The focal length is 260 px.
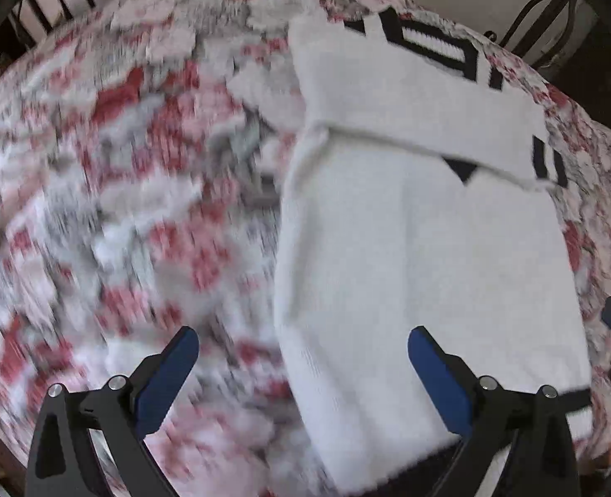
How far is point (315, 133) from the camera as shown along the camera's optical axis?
20.2cm

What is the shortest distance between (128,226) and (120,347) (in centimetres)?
9.2

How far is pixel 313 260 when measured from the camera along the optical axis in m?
0.178

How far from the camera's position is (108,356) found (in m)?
0.130

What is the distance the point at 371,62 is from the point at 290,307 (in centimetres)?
26.1

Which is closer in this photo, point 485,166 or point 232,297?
point 232,297

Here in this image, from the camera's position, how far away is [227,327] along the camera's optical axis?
0.164 metres

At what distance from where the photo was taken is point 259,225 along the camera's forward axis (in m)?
0.183

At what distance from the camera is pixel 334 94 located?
209 mm

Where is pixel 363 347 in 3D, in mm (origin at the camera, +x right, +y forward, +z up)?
(39, 159, -66)

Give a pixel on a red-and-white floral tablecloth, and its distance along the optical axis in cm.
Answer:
(111,218), 16.2 cm

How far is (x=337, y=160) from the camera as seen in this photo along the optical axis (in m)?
0.201

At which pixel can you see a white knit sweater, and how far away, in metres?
[426,251], 0.193 metres

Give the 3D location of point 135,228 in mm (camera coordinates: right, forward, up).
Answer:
(-130, 164, 17)

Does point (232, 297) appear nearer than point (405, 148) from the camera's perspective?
Yes

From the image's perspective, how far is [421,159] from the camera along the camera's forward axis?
21.1cm

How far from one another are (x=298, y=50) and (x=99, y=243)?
0.262 meters

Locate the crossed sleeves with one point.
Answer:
(414,105)

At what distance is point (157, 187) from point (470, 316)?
0.914 ft
